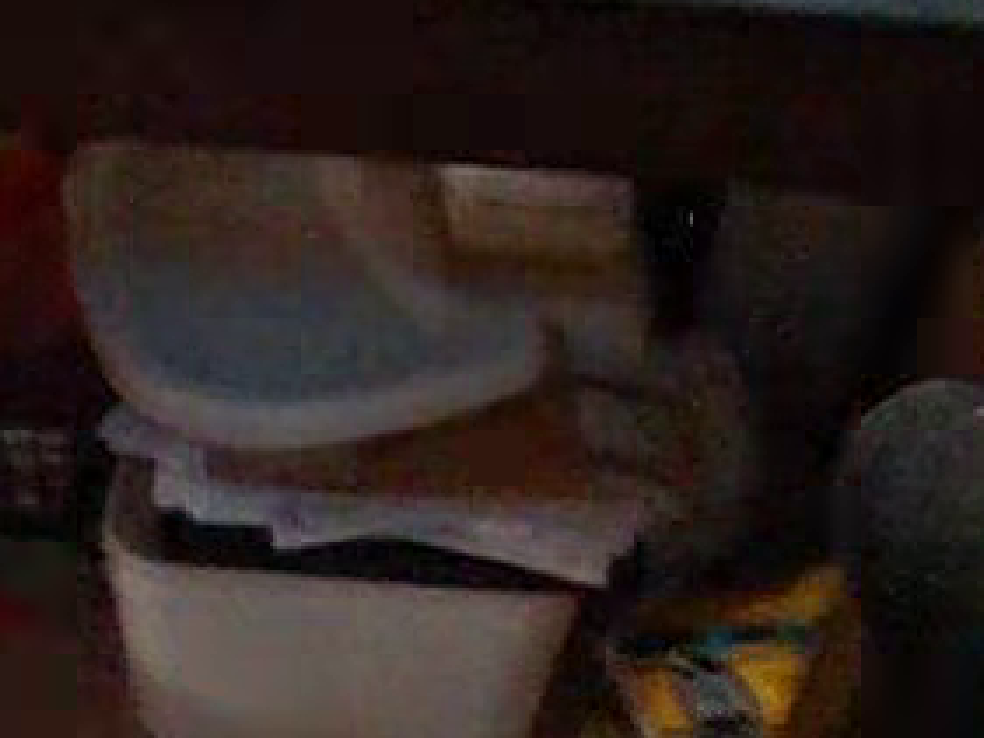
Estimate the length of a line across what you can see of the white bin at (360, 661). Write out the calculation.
Real size ≈ 29.0 cm
Endpoints: (110, 588), (533, 713)
Size in the image = √((533 − 110)² + (713 − 588)²) = 441 px
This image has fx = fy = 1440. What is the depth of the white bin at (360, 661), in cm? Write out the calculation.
Depth = focal length × real size ÷ size in the image = 1440 × 29.0 ÷ 441 = 94.7 cm
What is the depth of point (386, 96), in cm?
47.0
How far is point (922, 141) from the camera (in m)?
0.465
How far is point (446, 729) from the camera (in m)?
0.953
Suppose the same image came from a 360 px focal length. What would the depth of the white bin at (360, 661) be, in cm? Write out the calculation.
Depth = focal length × real size ÷ size in the image = 360 × 29.0 ÷ 441 = 23.7 cm
